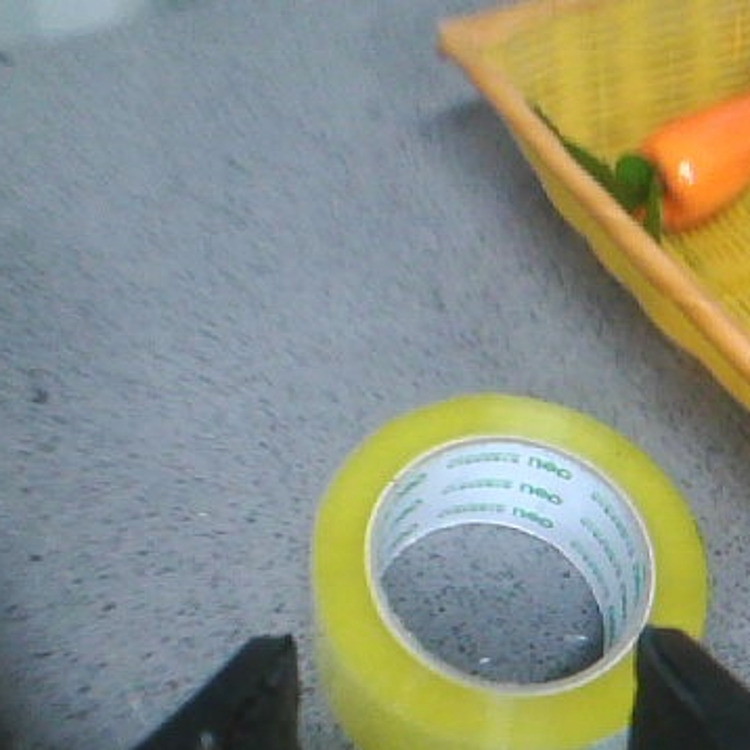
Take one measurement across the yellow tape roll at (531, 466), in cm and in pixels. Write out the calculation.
Real size ≈ 12.1 cm
Edges: (360, 749), (614, 432)
Size in the image = √((614 - 360)² + (749 - 432)²) = 406 px
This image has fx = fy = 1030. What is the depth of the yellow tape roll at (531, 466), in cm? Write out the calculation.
Depth = focal length × real size / size in the image = 1030 × 12.1 / 406 = 30.7 cm
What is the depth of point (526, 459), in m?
0.322
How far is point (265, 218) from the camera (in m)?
0.415
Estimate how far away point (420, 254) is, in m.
0.414
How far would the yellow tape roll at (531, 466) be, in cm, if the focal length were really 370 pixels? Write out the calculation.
Depth = focal length × real size / size in the image = 370 × 12.1 / 406 = 11.0 cm
